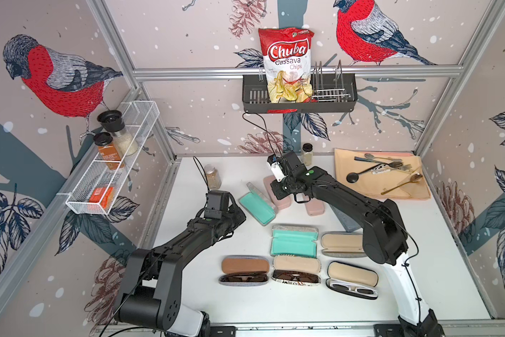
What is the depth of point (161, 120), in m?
1.129
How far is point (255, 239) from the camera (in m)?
0.962
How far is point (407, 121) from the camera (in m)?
1.181
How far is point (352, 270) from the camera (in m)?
0.847
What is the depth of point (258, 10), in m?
0.828
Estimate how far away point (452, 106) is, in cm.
103.5
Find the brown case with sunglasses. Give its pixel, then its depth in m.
(240, 270), 0.873 m
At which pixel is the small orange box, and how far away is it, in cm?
(104, 196), 65.2 cm
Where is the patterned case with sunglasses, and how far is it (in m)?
(296, 270), 0.865 m
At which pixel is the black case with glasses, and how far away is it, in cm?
(347, 279), 84.7 cm
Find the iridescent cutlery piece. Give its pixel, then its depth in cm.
(367, 160), 120.5 cm
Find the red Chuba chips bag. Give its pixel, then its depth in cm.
(287, 52), 83.2 cm
